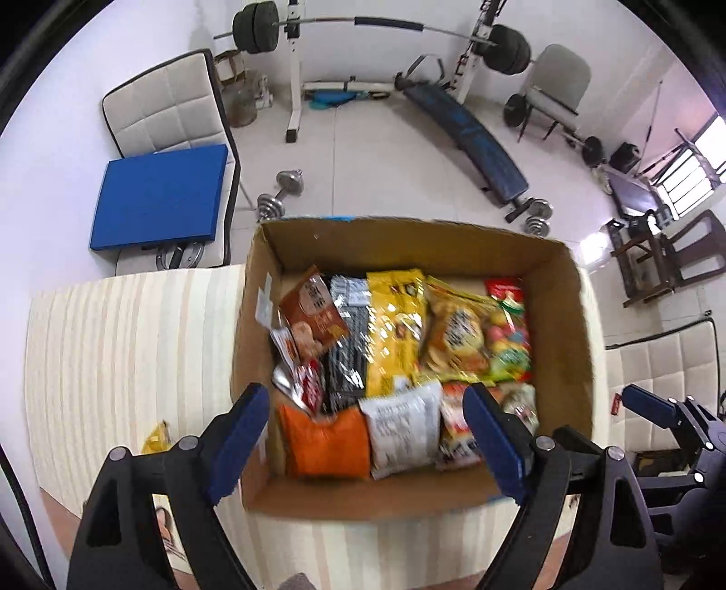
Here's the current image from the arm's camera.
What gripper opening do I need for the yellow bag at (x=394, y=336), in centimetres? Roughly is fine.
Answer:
6 centimetres
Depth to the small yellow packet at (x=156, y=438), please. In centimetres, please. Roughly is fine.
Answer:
24 centimetres
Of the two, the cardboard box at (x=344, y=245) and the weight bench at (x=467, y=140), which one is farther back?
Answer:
the weight bench
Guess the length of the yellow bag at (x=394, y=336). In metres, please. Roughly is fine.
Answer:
0.13 metres
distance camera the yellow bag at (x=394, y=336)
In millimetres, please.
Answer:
278 millimetres
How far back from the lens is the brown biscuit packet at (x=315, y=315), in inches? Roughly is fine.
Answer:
11 inches
